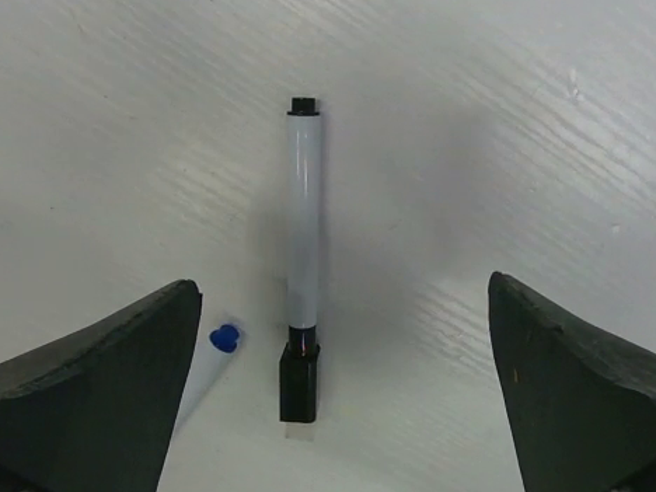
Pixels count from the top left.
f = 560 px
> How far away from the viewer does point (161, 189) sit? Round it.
The depth is 18 cm.
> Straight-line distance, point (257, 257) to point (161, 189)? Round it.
Around 4 cm, point to point.
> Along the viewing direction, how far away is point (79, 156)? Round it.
18 cm.
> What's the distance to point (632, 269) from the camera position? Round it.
Looks like 17 cm.
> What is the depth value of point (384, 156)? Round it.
Close to 17 cm.
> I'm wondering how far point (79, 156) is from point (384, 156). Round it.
Just about 10 cm.
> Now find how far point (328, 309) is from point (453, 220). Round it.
The distance is about 5 cm.
